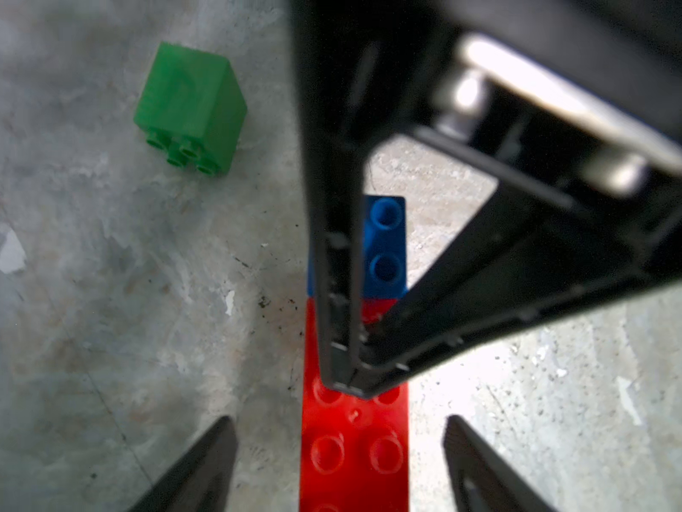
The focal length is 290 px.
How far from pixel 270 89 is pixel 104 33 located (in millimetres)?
102

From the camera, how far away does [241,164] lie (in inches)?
6.19

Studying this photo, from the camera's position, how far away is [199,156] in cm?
13.3

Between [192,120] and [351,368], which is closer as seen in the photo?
[351,368]

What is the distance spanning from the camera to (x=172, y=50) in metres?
0.131

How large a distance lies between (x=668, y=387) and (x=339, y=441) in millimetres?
179

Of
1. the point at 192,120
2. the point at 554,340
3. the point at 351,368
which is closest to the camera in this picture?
the point at 351,368

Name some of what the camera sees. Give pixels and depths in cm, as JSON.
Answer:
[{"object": "long red studded plastic brick", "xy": [354, 452], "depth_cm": 8.4}, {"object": "grey table", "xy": [68, 310], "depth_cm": 14.1}]

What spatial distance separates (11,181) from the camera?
15.0cm

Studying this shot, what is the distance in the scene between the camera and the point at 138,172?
6.07 inches

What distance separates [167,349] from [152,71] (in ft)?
0.396

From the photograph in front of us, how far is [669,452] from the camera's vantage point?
140 mm

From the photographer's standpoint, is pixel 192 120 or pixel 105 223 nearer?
pixel 192 120

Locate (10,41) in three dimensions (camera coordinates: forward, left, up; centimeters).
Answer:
(16.4, 18.8, 11.4)

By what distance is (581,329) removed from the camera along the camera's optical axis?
0.486ft

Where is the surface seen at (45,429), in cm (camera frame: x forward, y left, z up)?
(13.2, 13.8, -7.6)

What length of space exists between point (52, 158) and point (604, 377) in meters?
0.308

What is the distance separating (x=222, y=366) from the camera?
0.139 meters
